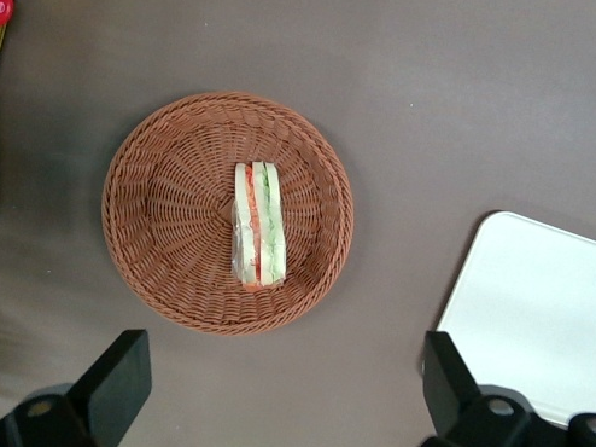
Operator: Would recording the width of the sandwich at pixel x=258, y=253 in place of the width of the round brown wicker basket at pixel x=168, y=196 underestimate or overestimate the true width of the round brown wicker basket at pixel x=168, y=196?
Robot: underestimate
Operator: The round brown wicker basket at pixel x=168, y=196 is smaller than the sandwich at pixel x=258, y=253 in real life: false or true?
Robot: false
